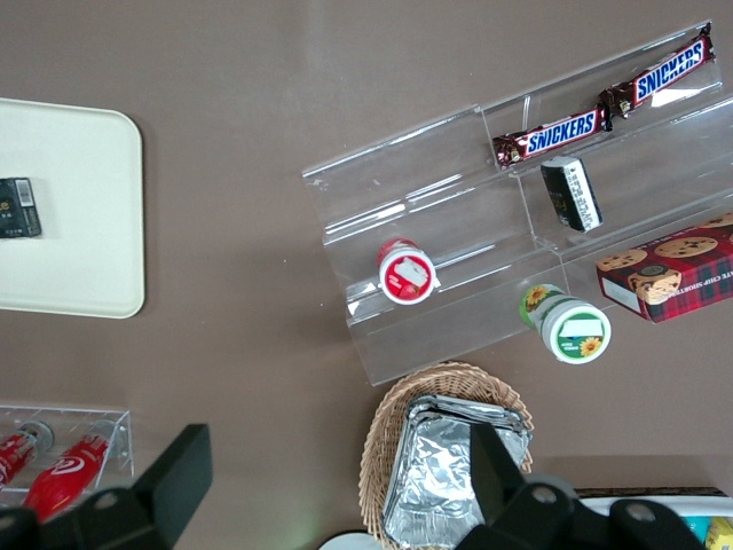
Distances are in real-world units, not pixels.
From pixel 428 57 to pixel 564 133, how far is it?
0.178m

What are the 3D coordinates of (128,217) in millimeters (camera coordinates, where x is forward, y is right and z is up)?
(573, -307, 68)

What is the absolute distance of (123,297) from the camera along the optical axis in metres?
0.596

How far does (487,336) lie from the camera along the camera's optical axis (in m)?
0.500

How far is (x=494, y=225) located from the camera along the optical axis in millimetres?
584

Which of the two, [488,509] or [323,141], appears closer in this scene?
[488,509]

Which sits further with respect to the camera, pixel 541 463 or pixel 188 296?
pixel 541 463

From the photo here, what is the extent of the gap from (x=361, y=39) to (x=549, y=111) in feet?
0.785

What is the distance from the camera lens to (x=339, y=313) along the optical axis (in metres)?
0.611

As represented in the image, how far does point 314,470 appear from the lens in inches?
26.17

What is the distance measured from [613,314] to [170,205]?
59.3 centimetres

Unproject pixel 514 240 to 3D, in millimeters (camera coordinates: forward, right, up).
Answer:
(588, 183, 41)

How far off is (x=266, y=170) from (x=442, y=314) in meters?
0.278

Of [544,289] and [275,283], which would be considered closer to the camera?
[544,289]

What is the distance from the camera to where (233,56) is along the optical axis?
528 mm

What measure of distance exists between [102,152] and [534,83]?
526mm

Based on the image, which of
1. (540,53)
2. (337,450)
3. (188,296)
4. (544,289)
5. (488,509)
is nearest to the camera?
(488,509)

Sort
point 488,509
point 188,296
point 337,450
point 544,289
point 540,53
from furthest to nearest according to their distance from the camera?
1. point 337,450
2. point 188,296
3. point 540,53
4. point 544,289
5. point 488,509

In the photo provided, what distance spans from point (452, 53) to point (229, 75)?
0.262 metres

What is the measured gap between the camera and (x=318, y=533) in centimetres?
68.6

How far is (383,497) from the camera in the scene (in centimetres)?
62.4

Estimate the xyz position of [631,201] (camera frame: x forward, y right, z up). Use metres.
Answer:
(0.574, 0.324, 0.089)

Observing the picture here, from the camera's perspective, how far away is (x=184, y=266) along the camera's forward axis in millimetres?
589
